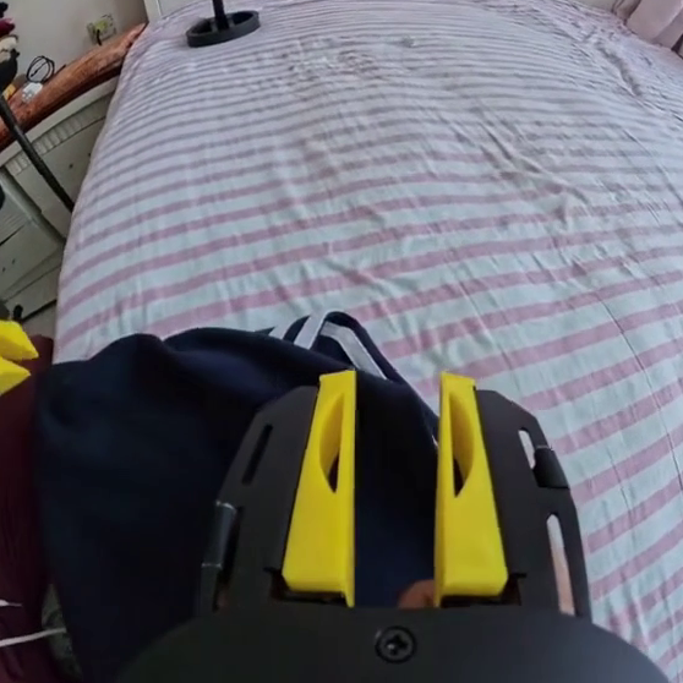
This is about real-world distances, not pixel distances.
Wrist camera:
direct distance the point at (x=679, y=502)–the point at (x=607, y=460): 9.7 centimetres
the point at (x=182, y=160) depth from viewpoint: 41.1 centimetres
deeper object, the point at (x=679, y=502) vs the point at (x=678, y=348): the point at (x=678, y=348)
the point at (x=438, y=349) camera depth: 26.7 centimetres
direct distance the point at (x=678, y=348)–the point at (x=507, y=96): 48.4 centimetres
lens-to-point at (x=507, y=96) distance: 45.9 centimetres
